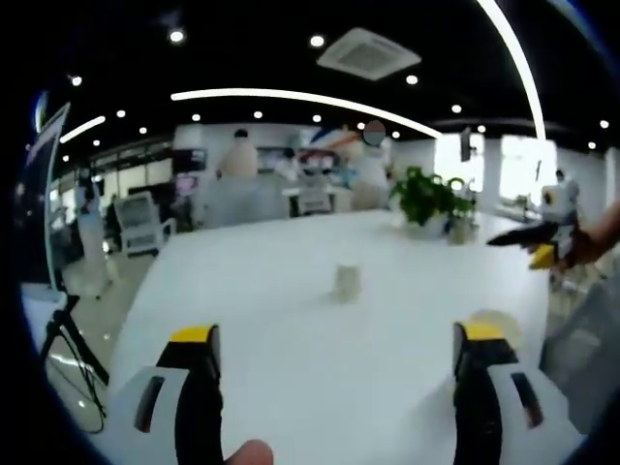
For the white paper cup at pixel (x=347, y=281) versus the long white table at pixel (x=281, y=262), closer to the camera is the white paper cup.
The depth gap between point (x=191, y=318) and the farther point (x=471, y=230) is 42.5 centimetres.
Going straight from the long white table at pixel (x=281, y=262) to the white paper cup at pixel (x=347, y=281) covers 26.9 centimetres.
